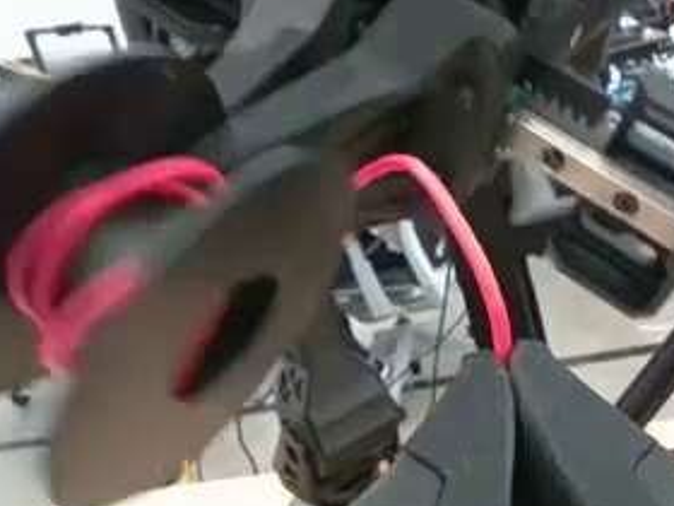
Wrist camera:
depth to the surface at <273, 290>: 13.7 centimeters
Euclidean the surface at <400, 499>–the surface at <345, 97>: 11.1 centimeters
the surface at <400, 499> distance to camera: 6.3 centimeters
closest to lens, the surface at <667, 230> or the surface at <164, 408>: the surface at <164, 408>
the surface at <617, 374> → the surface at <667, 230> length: 226.0 centimeters
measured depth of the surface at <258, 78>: 16.3 centimeters
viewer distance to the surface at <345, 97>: 16.1 centimeters
